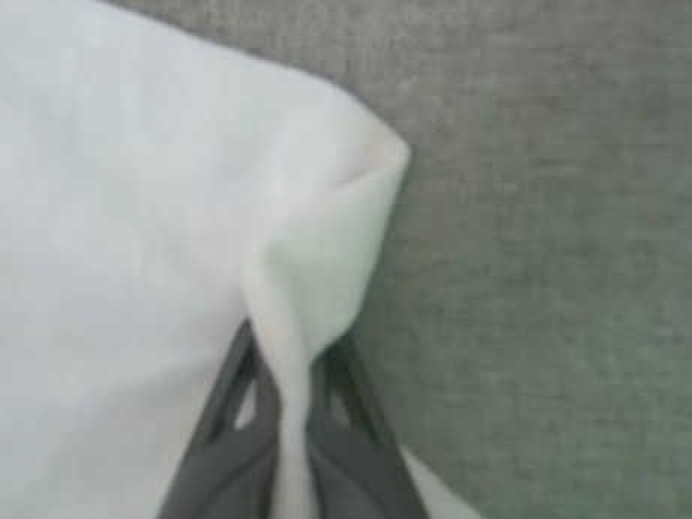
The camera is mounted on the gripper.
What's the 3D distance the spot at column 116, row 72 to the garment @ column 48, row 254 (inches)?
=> 1.0
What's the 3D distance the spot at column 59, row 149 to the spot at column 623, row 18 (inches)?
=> 2.9
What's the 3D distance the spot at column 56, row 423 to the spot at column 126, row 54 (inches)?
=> 1.9
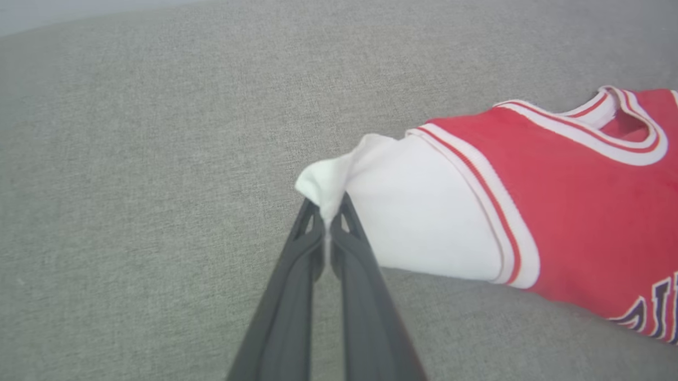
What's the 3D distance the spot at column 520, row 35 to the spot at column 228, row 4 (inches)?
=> 11.8
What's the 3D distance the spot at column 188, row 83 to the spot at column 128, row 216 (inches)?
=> 4.5
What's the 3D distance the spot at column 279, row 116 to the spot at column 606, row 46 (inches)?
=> 13.9
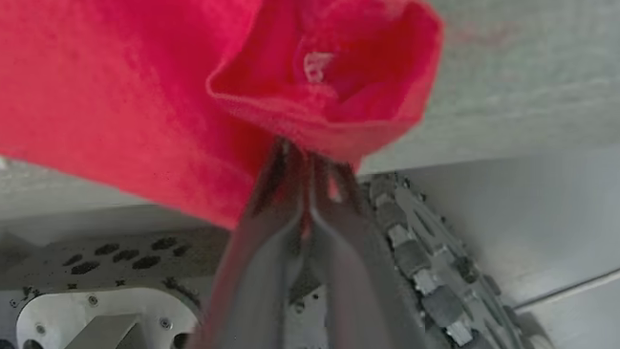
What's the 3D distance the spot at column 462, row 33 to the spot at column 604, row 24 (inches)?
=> 1.3
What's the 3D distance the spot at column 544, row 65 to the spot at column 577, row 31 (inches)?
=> 0.4
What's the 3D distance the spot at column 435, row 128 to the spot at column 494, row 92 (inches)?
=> 0.7
